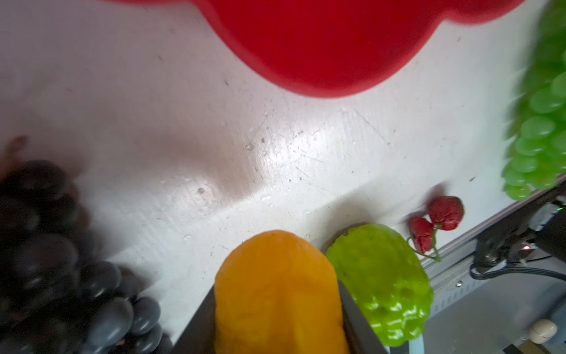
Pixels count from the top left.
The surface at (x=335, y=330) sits 7.1cm from the camera.
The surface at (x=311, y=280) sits 7.6cm from the camera.
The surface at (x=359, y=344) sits 6.7cm from the camera.
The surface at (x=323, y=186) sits 16.3cm from the camera.
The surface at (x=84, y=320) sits 9.6cm from the camera.
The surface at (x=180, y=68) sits 10.1cm from the camera.
